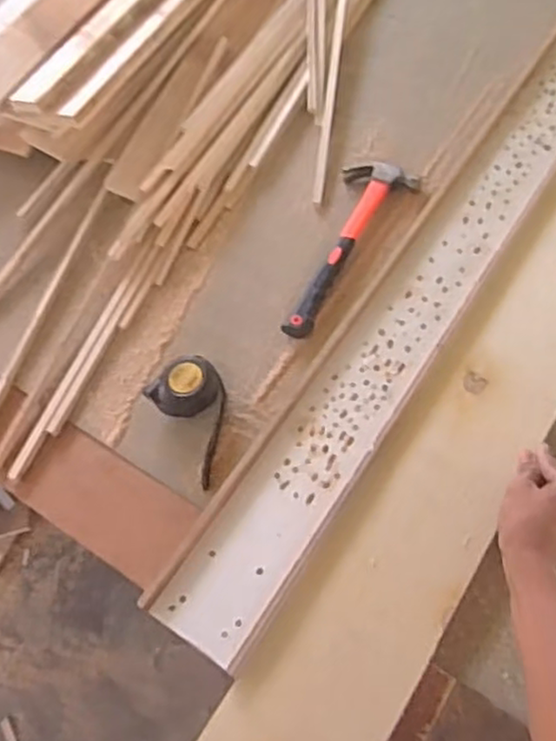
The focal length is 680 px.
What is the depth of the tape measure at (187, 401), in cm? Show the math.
Edge pixels: (144, 387), (209, 490)
True size ≈ 12.6 cm
Size in pixels = √((209 − 144)² + (490 − 387)²) = 122 px
Distance = focal length × true size / size in pixels = 680 × 12.6 / 122 = 70.2 cm
